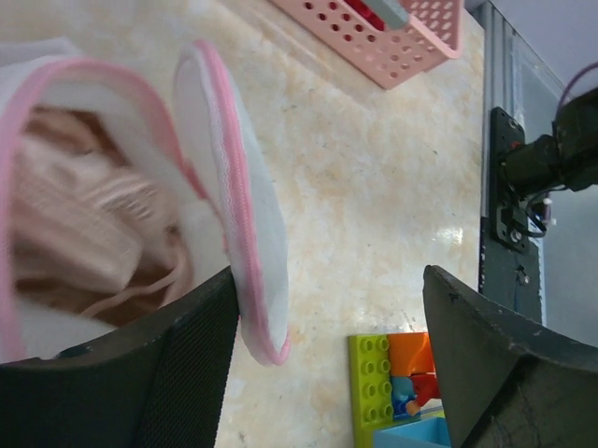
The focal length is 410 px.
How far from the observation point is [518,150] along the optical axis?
47.1 cm

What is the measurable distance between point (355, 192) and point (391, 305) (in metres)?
0.102

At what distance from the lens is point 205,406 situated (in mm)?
108

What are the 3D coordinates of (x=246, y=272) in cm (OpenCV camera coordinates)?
(-1.7, 1.6, 13.3)

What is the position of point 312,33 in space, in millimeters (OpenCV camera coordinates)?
(13, -174, 367)

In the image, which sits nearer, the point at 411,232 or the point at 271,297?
the point at 271,297

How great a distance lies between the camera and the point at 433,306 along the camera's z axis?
0.129 meters

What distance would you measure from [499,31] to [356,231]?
493 millimetres

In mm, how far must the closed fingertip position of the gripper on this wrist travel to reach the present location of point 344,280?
175

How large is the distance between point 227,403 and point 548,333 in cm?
21.0

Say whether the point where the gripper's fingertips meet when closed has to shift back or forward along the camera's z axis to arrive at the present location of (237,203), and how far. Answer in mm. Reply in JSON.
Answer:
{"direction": "back", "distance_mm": 21}

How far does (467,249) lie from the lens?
0.422 metres

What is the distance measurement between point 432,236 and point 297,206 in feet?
0.523

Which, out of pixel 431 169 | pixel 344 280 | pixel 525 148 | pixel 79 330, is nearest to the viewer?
pixel 79 330

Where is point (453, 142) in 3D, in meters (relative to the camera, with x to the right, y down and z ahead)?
(0.182, -0.096, 0.461)

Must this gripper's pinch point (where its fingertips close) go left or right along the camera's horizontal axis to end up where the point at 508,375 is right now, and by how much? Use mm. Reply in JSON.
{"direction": "right", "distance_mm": 27}

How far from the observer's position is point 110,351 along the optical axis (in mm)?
75

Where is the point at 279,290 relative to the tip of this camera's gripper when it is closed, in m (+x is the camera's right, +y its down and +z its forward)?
(-0.019, 0.005, 0.001)

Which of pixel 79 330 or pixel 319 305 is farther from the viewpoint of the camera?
pixel 319 305

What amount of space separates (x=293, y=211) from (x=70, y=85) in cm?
17.3

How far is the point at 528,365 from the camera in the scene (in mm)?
67

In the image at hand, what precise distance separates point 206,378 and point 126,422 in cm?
4.2

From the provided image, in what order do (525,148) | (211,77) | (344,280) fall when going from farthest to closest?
(525,148)
(344,280)
(211,77)

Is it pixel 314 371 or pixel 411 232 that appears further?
pixel 411 232

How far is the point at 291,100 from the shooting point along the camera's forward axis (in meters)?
0.337

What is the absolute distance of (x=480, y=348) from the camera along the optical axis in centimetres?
8.8

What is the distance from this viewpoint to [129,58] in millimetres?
269
